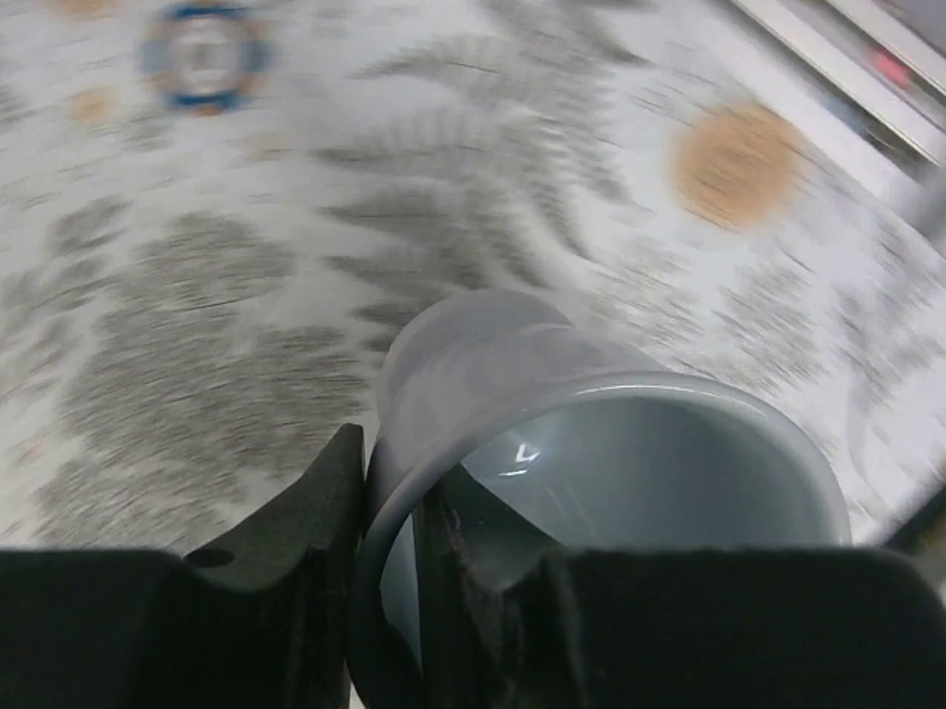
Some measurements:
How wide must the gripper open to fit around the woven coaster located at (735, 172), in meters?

0.041 m, roughly.

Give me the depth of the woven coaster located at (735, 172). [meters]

Roughly 0.214 m from the viewpoint.

